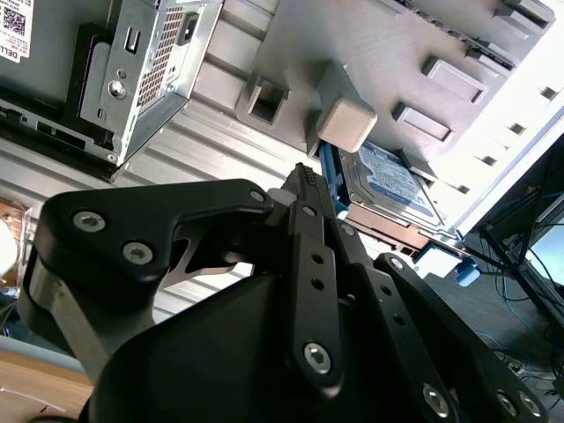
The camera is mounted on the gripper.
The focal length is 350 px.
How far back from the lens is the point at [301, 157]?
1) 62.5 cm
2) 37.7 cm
2
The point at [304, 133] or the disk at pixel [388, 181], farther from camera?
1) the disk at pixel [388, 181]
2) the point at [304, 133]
2
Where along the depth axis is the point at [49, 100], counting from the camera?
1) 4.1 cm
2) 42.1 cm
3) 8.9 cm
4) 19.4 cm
4
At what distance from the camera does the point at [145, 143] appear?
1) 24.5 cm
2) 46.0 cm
1
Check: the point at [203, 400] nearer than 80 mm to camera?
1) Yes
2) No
1
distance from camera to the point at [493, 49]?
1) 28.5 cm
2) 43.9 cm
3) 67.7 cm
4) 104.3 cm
1
